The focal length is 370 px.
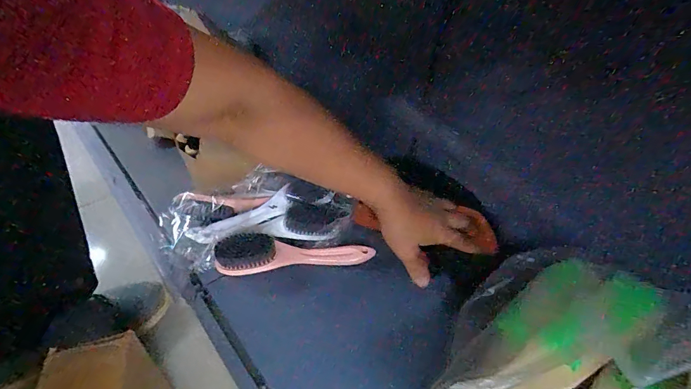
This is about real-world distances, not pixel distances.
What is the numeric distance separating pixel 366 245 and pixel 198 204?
0.222 m

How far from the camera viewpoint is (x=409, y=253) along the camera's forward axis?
43.0 centimetres

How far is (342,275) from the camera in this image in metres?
0.456

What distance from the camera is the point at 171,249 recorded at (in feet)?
1.432

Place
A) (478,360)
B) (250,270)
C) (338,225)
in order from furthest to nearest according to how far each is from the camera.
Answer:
(338,225) > (250,270) > (478,360)

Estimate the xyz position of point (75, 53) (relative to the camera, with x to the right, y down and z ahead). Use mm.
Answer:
(-252, -132, 341)

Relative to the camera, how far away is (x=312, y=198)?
50.1 cm

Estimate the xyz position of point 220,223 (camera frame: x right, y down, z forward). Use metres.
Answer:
(-0.159, 0.037, 0.465)

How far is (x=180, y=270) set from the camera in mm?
445

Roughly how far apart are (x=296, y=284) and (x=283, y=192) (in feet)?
0.431

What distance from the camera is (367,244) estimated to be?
1.578ft

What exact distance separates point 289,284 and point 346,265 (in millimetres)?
76

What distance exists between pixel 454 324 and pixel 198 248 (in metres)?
0.313

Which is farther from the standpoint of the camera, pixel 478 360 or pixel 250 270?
pixel 250 270

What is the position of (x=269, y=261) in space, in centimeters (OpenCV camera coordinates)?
(-9.3, 8.3, 44.7)

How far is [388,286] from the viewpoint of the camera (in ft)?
1.465

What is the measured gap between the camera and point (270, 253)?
452 mm

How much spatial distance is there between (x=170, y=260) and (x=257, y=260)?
0.103 meters

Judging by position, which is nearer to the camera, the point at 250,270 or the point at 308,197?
the point at 250,270

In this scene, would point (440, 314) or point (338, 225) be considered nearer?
point (440, 314)

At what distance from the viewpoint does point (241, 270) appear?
0.438m

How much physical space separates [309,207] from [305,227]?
2.8 centimetres

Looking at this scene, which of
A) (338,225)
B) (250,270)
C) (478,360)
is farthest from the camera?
(338,225)
